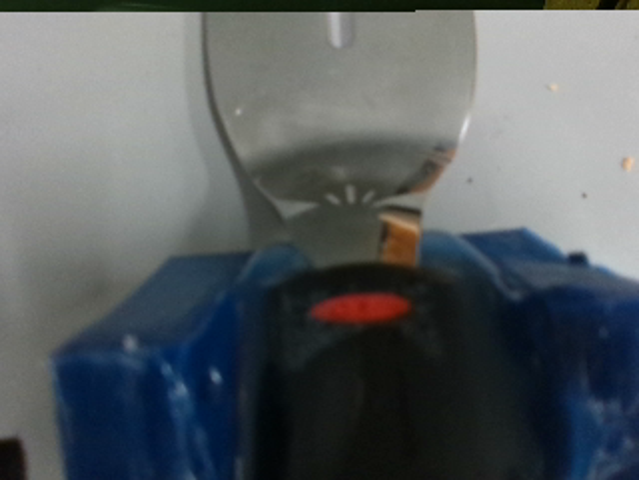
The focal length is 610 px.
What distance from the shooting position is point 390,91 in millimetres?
122
